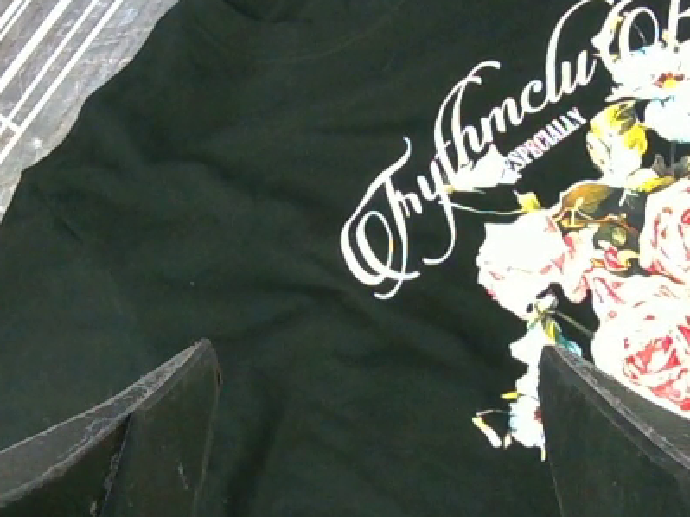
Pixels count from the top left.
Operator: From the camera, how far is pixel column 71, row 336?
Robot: about 41.1 cm
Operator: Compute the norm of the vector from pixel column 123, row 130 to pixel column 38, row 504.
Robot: about 39.7 cm
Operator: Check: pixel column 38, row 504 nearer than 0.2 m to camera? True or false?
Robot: true
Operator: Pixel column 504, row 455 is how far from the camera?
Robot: about 30.0 cm
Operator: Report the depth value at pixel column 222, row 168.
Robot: about 40.4 cm
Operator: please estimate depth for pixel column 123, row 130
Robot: about 44.1 cm
